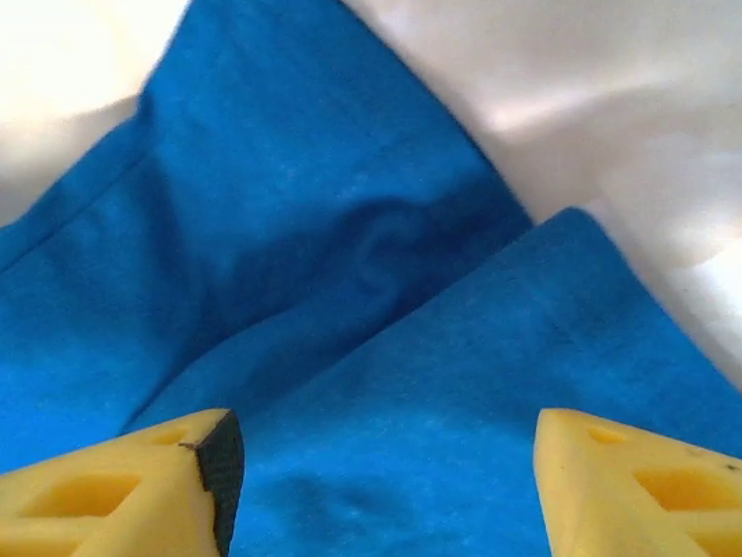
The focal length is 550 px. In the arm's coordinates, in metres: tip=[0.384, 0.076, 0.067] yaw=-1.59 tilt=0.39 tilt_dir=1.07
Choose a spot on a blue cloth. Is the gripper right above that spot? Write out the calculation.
Blue cloth: pixel (290, 246)
Spot straight below the gripper: (430, 359)
Error right in the picture ≈ -0.044 m
Error up in the picture ≈ 0.015 m
Picture right, in the arm's axes = (cos(yaw), sin(yaw)) = (cos(-1.59), sin(-1.59)) = (-0.019, -1.000)
Picture up, in the arm's axes = (-sin(yaw), cos(yaw)) = (1.000, -0.019)
Move = error right * picture right + error up * picture up = -0.044 * (-0.019, -1.000) + 0.015 * (1.000, -0.019) = (0.016, 0.044) m
New position = tip + move = (0.384, 0.076) + (0.016, 0.044) = (0.400, 0.120) m
Distance to move = sqrt(0.016^2 + 0.044^2) = 0.047 m
Lined up (within 0.02 m)? 0.047 >= 0.02, so no
